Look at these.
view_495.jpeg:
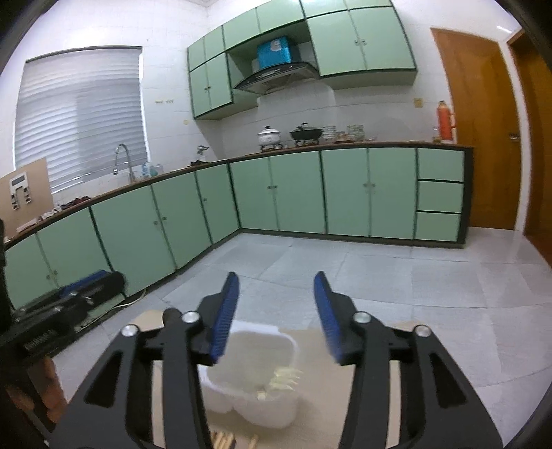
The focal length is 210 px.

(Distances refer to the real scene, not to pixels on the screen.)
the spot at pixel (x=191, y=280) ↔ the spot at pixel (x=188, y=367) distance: 1.6 metres
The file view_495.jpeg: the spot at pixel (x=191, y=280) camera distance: 1.4 metres
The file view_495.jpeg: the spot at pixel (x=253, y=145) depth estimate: 2.4 metres
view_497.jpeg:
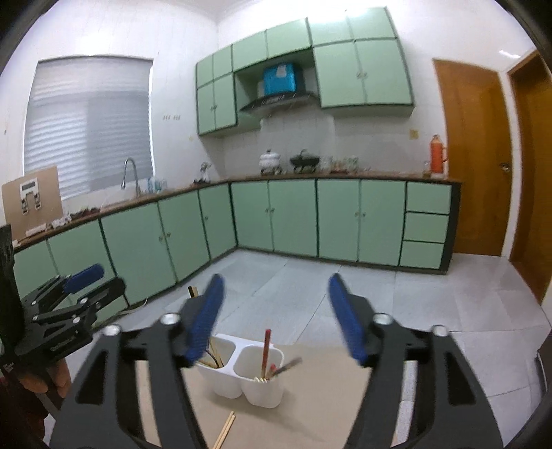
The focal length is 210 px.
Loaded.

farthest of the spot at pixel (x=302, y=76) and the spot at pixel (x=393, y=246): the spot at pixel (x=302, y=76)
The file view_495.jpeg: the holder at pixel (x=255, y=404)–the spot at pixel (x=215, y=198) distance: 1.9 metres
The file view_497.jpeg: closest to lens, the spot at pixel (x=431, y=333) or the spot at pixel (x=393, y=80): the spot at pixel (x=431, y=333)
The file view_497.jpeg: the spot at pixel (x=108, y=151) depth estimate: 1.4 metres
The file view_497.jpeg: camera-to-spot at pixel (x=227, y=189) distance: 2.1 metres
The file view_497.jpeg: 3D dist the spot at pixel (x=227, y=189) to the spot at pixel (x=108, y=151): 1.3 metres
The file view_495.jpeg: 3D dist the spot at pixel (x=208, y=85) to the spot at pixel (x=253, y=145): 0.9 metres
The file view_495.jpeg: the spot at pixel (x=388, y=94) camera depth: 1.5 metres
